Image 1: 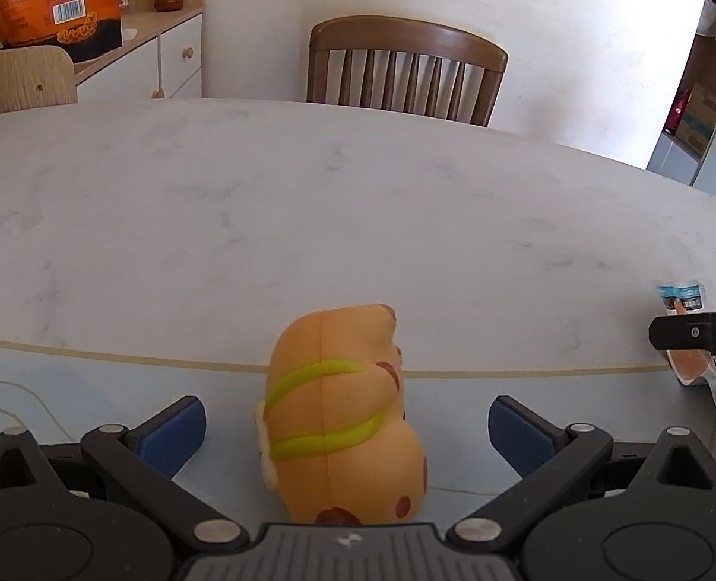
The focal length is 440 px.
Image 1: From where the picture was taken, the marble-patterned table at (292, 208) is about 10.5 inches away.
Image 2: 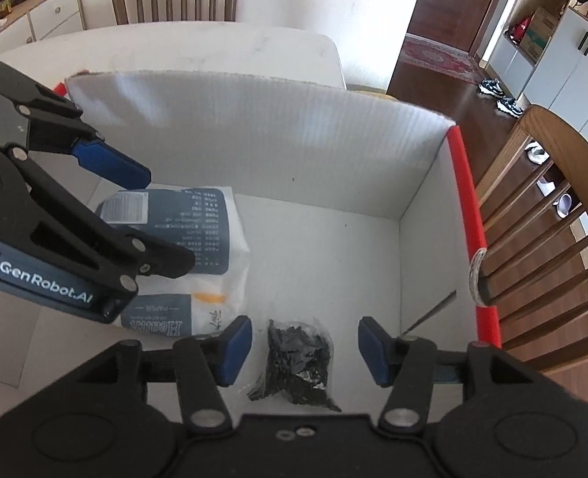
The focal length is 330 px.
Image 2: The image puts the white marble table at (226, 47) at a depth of 16.3 inches.
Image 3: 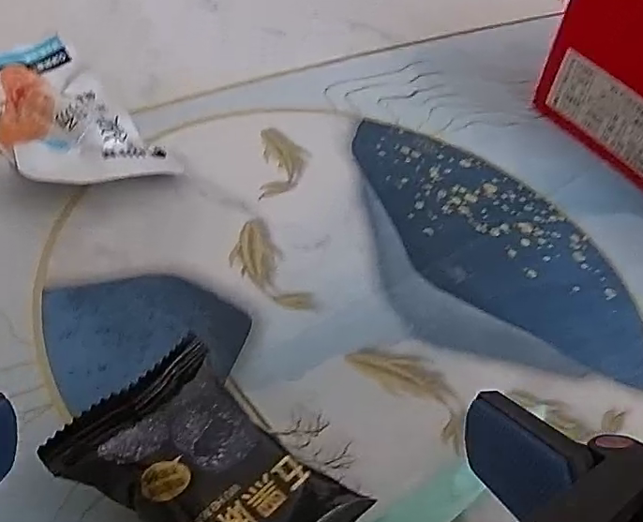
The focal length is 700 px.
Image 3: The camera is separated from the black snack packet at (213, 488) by 6.4 inches.
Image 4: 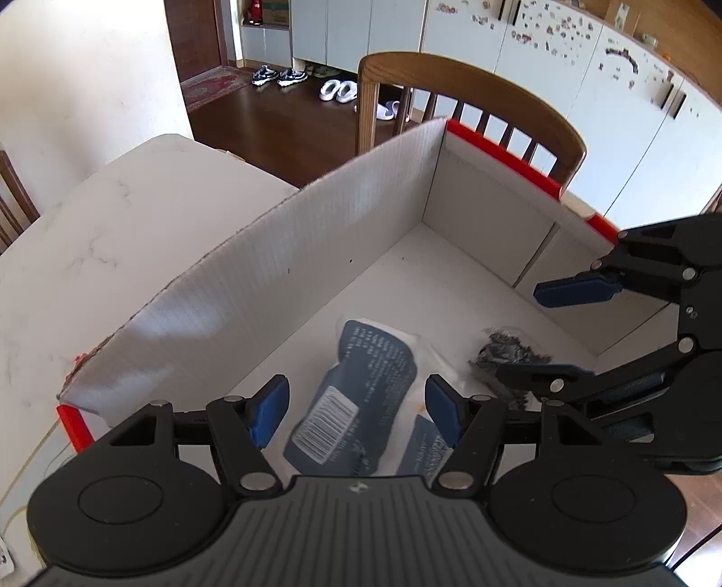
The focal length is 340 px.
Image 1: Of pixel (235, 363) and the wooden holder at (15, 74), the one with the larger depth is the wooden holder at (15, 74).
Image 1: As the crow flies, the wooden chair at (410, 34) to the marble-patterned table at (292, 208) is 30.5 inches.
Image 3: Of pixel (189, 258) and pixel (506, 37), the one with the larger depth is pixel (506, 37).
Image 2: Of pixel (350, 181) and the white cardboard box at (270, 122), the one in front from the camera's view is the white cardboard box at (270, 122).
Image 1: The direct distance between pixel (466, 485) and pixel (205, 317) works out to 5.2 inches.
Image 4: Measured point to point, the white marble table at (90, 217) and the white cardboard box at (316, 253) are 12.1 inches apart.
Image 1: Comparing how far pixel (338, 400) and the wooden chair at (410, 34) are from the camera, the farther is the wooden chair at (410, 34).
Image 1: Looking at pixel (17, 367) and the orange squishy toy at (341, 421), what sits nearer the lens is the orange squishy toy at (341, 421).
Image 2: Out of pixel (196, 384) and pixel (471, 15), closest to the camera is pixel (196, 384).
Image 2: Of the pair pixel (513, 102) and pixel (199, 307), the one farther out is pixel (513, 102).
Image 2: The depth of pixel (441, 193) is 7.1 inches.
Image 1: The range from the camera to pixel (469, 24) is 35.1 inches.
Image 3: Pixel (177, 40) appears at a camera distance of 15.1 inches.
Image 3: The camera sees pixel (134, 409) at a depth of 6.8 inches.
